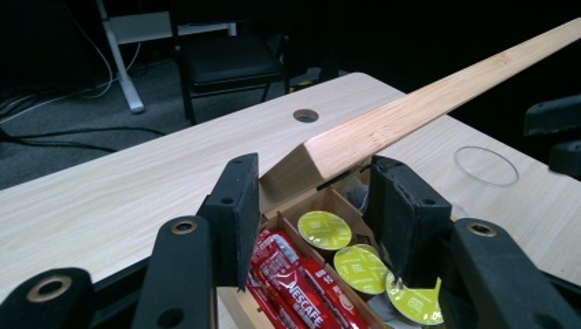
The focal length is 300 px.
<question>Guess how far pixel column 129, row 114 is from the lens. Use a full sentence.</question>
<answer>The camera is separated from pixel column 129, row 114 by 168.6 cm.</answer>
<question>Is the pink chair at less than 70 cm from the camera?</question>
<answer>No pink chair in view, so I can't say.</answer>
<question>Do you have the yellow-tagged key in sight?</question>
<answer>no</answer>
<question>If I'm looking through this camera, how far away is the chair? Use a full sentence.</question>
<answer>The depth of the chair is 123.3 cm.</answer>
